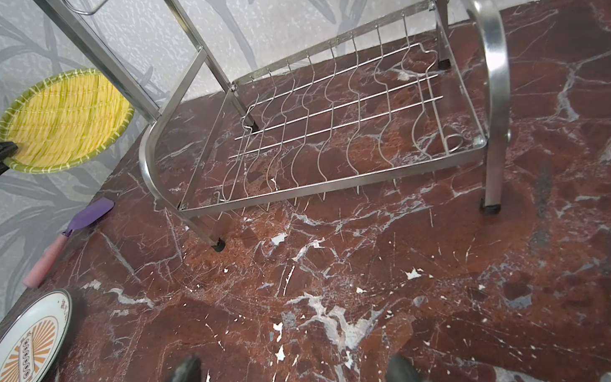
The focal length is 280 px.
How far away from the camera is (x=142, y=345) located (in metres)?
0.329

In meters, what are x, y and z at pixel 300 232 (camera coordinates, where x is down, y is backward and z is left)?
(0.048, -0.340, 0.008)

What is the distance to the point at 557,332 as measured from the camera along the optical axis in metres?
0.201

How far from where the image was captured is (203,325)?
0.313 metres

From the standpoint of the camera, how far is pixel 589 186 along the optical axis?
0.251m

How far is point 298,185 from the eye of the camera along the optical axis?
1.232ft

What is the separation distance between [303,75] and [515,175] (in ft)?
1.322

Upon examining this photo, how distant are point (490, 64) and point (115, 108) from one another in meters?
0.423

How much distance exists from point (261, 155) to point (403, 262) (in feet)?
0.927

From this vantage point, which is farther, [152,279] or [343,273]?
[152,279]

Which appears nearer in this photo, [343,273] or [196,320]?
[343,273]

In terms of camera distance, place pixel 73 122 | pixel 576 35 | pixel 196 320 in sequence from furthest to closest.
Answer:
pixel 73 122 → pixel 576 35 → pixel 196 320

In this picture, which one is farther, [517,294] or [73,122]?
[73,122]

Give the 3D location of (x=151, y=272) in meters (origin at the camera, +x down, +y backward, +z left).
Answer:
(0.114, -0.404, 0.231)

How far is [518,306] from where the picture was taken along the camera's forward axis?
0.717 feet

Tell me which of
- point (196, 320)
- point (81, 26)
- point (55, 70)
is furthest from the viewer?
point (55, 70)

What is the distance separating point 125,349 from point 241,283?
173 millimetres

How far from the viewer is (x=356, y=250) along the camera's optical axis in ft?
0.974

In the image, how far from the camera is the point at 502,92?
0.630ft

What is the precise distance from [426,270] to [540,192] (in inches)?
4.69

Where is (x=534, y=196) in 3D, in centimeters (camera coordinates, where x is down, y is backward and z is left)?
(0.6, -26.3, -20.2)

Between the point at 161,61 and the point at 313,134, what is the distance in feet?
1.754

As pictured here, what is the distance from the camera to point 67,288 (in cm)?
46.4
